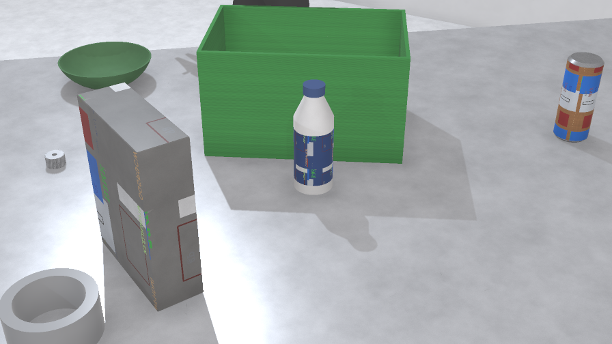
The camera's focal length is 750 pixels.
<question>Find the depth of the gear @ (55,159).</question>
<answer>1110 mm.</answer>
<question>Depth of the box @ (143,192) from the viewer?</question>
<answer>770 mm.</answer>
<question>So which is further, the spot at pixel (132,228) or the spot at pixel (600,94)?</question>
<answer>The spot at pixel (600,94).</answer>
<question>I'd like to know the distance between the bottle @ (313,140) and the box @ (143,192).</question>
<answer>307 mm.</answer>
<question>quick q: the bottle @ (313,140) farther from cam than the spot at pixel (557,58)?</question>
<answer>No.</answer>
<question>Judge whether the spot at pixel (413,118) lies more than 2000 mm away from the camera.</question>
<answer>No.</answer>
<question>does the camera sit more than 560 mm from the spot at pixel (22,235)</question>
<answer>Yes.</answer>
